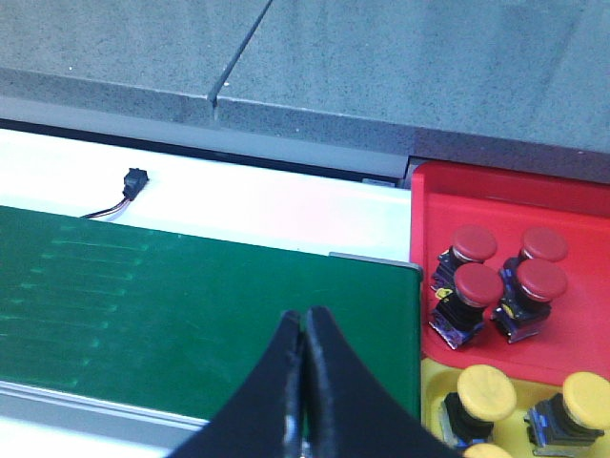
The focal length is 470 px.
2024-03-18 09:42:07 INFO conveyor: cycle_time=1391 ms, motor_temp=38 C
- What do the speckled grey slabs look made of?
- Stone, possibly granite
- Need depth of the yellow tray located at (x=431, y=393) from the camera. Use mm. No need to be exact.
- 374 mm.
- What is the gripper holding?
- The gripper doesn't appear to be holding anything.
- Estimate depth: the green belt located at (x=192, y=305). Use mm. No need to be exact.
- 355 mm.
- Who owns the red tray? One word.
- Unknown
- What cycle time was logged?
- The logged cycle time was 1391 ms.
- What distance separates the spot at pixel (x=557, y=323) from the camera (mm)? No need to be exact.
- 434 mm.
